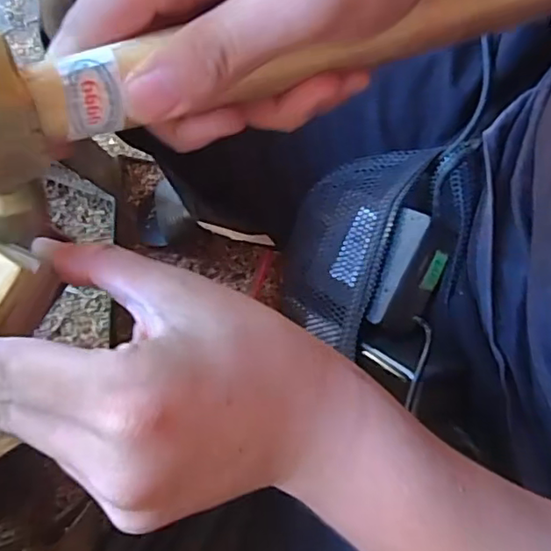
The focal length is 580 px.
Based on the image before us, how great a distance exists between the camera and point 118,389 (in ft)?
0.549

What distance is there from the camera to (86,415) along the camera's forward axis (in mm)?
167

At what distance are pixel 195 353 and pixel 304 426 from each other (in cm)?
5.0

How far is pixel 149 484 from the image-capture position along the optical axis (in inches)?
6.91

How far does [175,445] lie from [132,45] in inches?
4.78

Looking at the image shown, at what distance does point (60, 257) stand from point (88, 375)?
0.069 metres

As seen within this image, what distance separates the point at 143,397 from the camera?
167 mm

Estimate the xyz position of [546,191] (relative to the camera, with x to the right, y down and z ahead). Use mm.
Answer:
(134, -44, 300)

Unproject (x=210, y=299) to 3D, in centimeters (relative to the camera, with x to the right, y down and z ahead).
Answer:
(-2.5, 0.8, 20.8)

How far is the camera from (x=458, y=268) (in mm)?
358

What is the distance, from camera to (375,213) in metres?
0.372

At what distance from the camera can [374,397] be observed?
225 millimetres

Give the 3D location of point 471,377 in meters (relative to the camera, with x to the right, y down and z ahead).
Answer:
(0.112, 0.058, 0.352)

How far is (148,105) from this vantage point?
6.54 inches

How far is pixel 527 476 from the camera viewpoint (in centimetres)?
35.8
